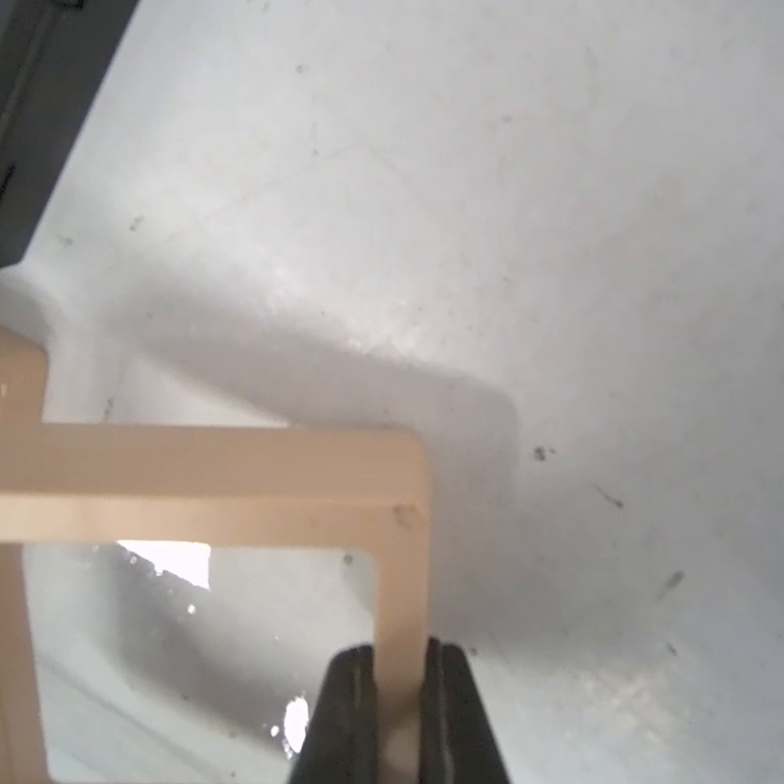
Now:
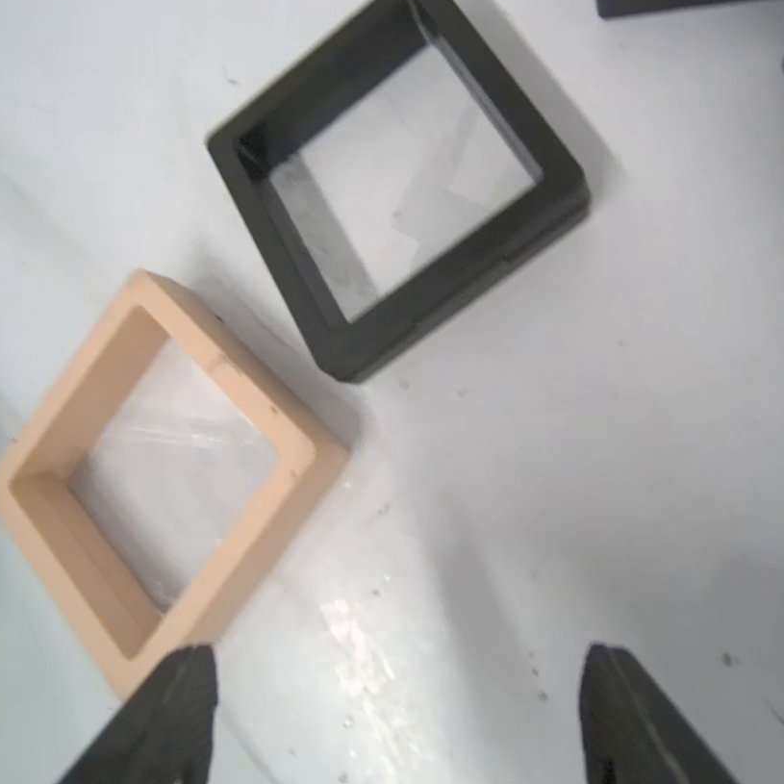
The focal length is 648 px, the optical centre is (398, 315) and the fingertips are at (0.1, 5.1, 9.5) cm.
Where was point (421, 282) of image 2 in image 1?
out of view
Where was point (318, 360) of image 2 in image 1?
out of view
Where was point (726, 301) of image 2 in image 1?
out of view
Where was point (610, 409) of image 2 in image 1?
[317, 176]
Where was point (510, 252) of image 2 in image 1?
out of view
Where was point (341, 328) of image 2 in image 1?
out of view
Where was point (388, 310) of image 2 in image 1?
out of view
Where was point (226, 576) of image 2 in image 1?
out of view
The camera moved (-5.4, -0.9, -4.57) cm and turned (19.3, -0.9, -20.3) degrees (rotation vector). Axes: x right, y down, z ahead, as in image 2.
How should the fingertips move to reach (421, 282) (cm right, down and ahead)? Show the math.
Match in image 1: out of view, so can't triangulate
Estimated depth: about 14.0 cm
Right of the camera = (x - centre x) * depth / focal length = (421 - 398) * 14.0 / 648 = 0.5 cm
Down from the camera = (y - centre y) * depth / focal length = (282 - 315) * 14.0 / 648 = -0.7 cm
From the fingertips = (right, down, depth) - fingertips = (0.5, -0.7, 14.0) - (0.1, 5.1, 9.5) = (0.4, -5.8, 4.5) cm
Between the fingers? no
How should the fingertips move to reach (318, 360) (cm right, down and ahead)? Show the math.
Match in image 1: out of view, so can't triangulate
Estimated depth: about 14.3 cm
Right of the camera = (x - centre x) * depth / focal length = (318 - 398) * 14.3 / 648 = -1.8 cm
Down from the camera = (y - centre y) * depth / focal length = (360 - 315) * 14.3 / 648 = 1.0 cm
From the fingertips = (right, down, depth) - fingertips = (-1.8, 1.0, 14.3) - (0.1, 5.1, 9.5) = (-1.9, -4.1, 4.8) cm
Between the fingers? no
